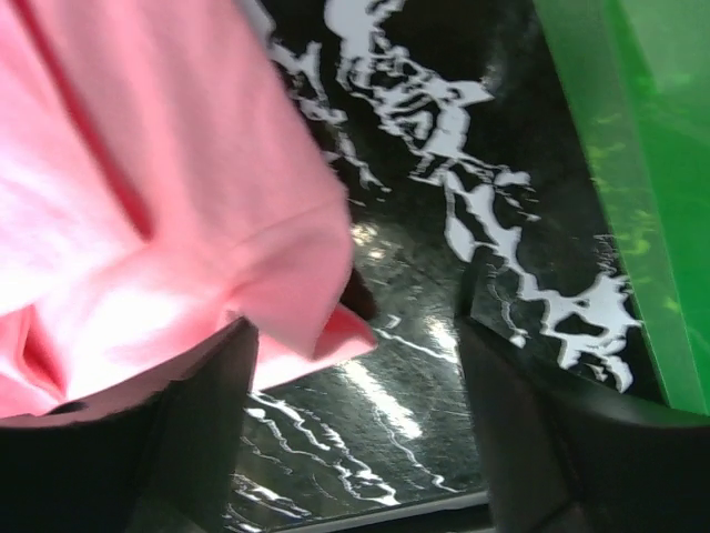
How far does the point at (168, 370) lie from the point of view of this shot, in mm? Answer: Roughly 98 millimeters
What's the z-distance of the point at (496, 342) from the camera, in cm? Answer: Roughly 11.7 centimeters
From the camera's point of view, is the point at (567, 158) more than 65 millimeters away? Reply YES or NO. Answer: YES
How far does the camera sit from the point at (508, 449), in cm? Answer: Roughly 10.0 centimeters
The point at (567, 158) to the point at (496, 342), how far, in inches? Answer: Roughly 2.0 inches
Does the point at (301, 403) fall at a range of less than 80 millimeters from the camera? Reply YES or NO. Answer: NO
